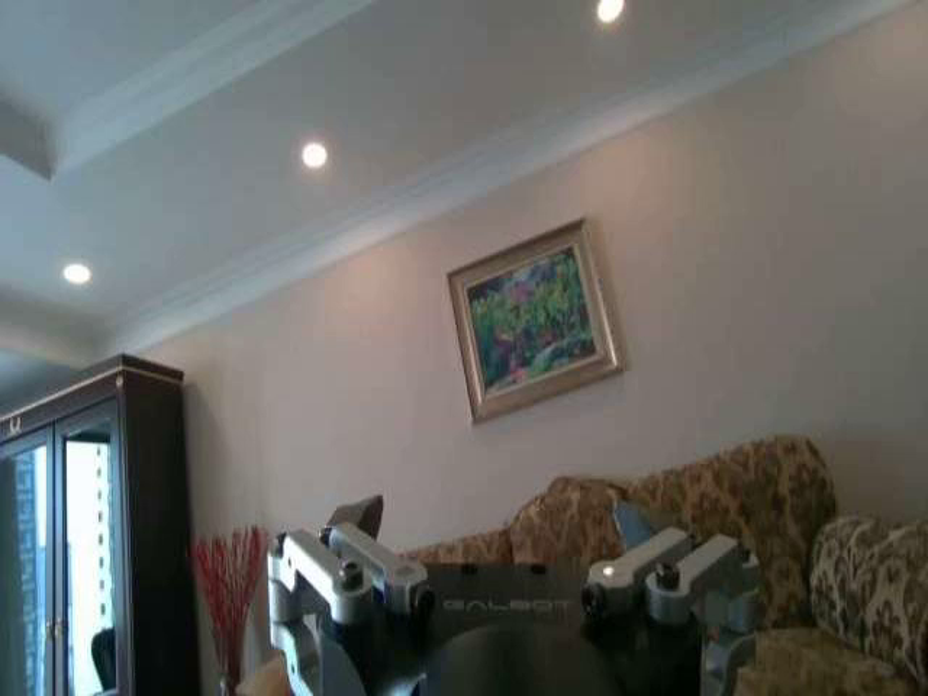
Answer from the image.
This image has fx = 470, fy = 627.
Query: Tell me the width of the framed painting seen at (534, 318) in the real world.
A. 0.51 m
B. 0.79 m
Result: B
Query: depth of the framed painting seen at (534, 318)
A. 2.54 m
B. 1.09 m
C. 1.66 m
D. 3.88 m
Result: A
